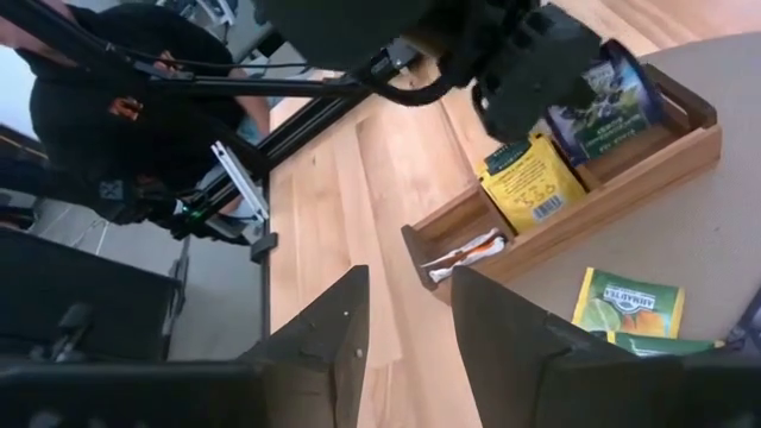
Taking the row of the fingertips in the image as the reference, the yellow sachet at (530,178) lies above it.
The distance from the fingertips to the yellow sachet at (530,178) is 10 in.
